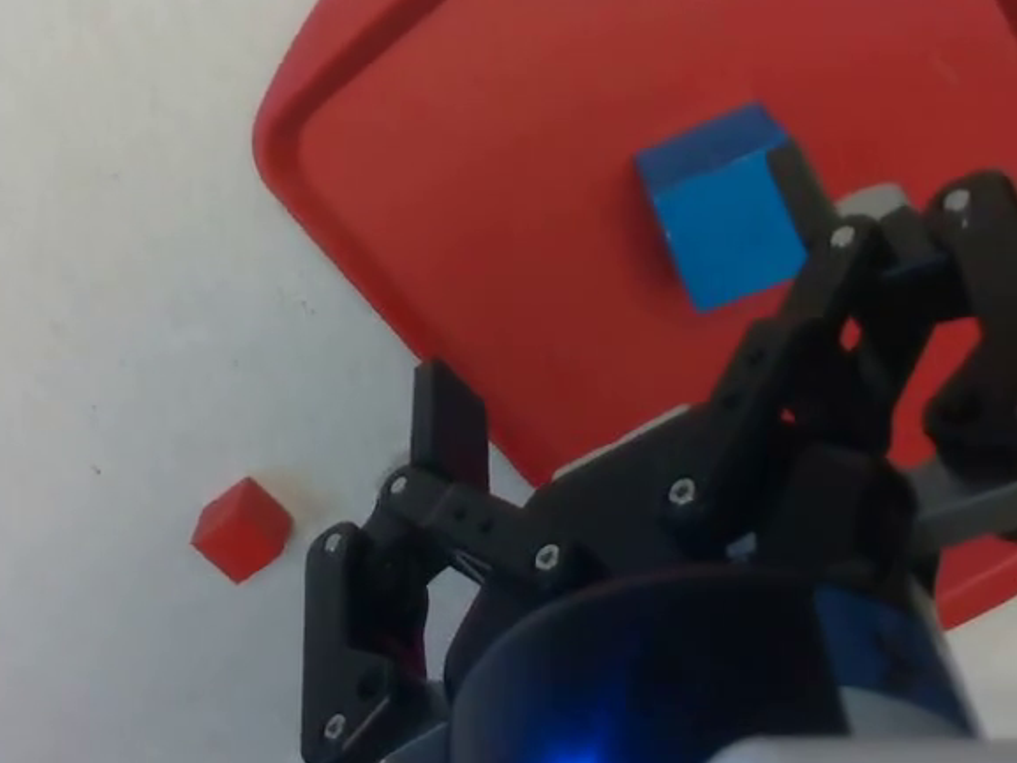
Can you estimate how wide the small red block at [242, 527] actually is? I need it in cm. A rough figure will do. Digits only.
4
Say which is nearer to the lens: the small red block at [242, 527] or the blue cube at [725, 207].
blue cube
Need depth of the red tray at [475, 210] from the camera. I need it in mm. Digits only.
421
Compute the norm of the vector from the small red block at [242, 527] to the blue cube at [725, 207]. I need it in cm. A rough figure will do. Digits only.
24
